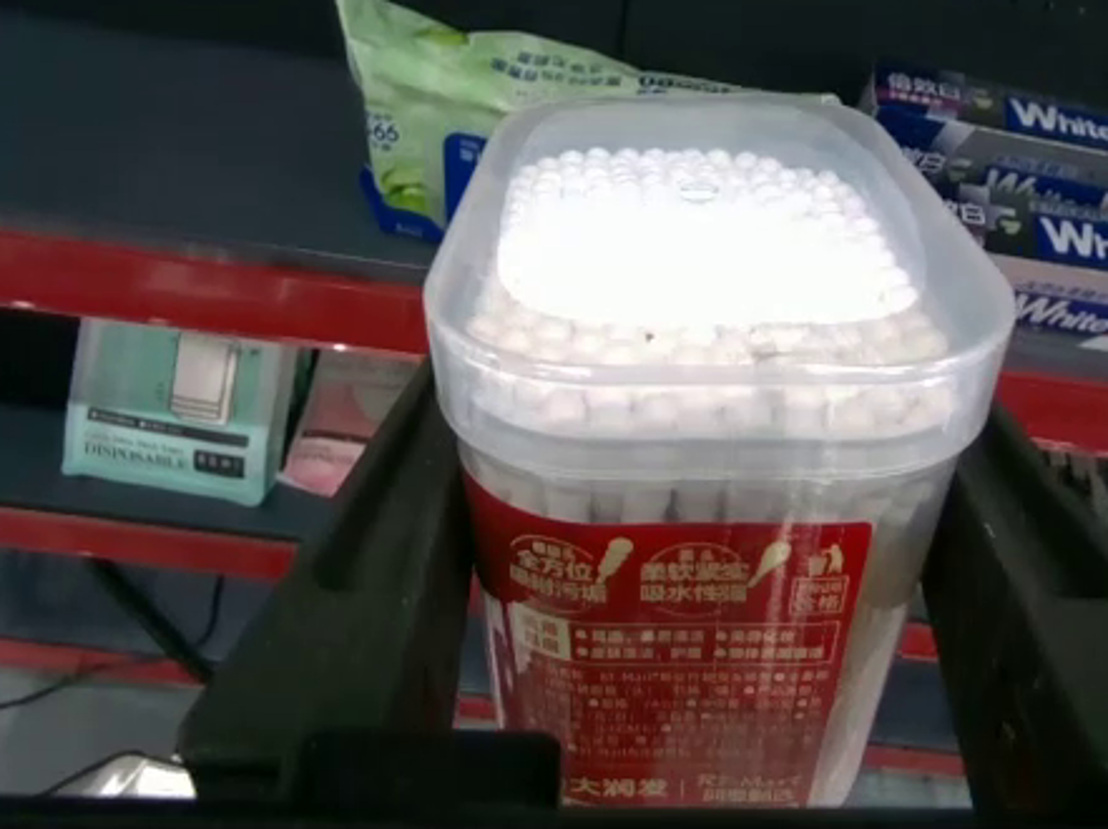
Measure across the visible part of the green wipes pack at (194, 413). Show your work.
Real size ≈ 18.2 cm
Opposite edges: (72, 394), (283, 428)
Size in pixels = √((283 − 72)² + (428 − 394)²) = 214 px
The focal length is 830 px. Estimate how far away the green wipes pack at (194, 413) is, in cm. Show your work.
Depth = focal length × real size ÷ size in pixels = 830 × 18.2 ÷ 214 = 70.6 cm
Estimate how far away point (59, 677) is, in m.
1.096
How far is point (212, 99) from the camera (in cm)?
43.6
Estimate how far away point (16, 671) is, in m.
1.098
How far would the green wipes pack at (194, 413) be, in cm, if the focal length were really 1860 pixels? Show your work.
Depth = focal length × real size ÷ size in pixels = 1860 × 18.2 ÷ 214 = 158.2 cm
